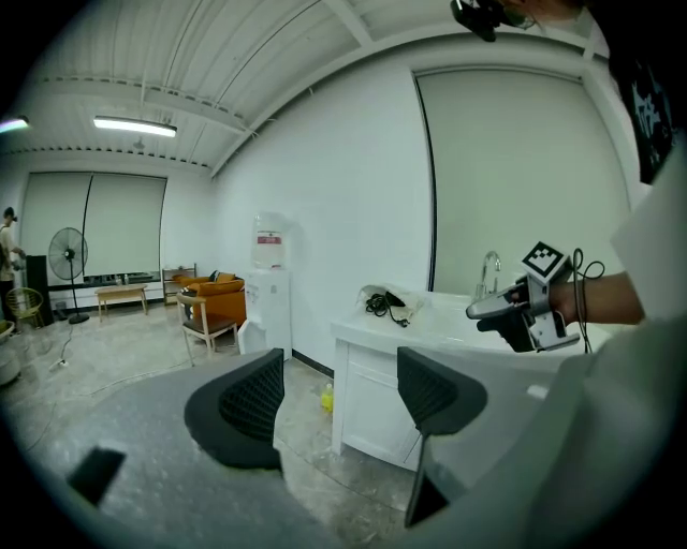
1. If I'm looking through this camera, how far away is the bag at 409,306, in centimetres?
approximately 58 cm
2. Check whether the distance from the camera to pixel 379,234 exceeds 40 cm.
yes
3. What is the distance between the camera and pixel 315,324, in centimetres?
approximately 123 cm
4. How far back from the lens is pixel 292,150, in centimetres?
approximately 135 cm
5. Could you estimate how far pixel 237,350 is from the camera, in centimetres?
approximately 136 cm
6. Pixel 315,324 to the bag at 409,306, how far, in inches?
approximately 34 in
